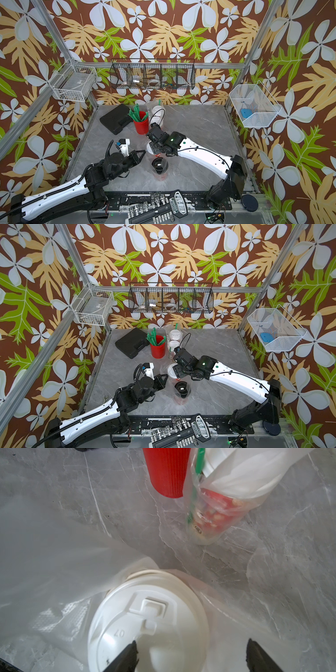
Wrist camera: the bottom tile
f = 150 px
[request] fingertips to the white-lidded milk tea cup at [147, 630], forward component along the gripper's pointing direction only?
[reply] 0.7 centimeters
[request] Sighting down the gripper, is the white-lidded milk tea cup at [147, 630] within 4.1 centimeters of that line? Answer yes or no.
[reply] Yes
